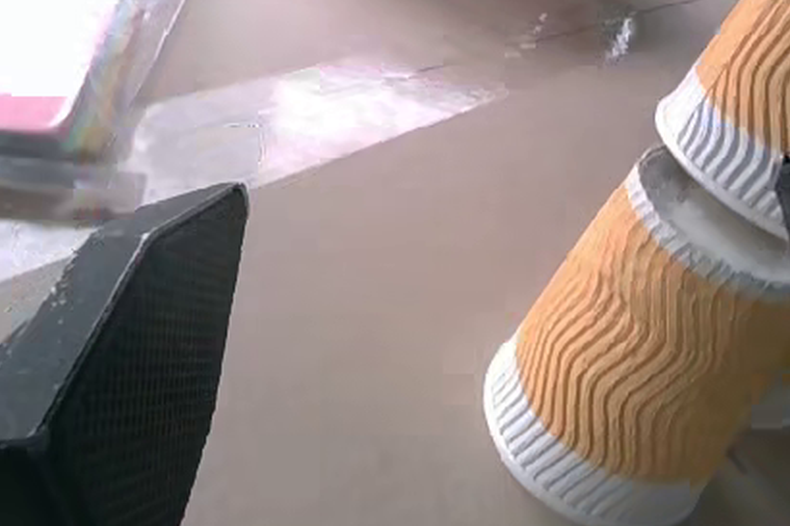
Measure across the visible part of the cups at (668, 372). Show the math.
Actual size ~ 5.8 cm
Edges: (548, 286), (742, 425)
Size in the image = sqrt((742 - 548)**2 + (425 - 286)**2) = 239 px
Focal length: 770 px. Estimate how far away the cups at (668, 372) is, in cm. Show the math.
Distance = focal length * actual size / size in the image = 770 * 5.8 / 239 = 18.7 cm
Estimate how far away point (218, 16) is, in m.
0.338
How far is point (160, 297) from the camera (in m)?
0.075
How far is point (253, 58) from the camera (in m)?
0.319
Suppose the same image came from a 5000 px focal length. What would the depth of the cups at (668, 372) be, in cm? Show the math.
Distance = focal length * actual size / size in the image = 5000 * 5.8 / 239 = 121.3 cm
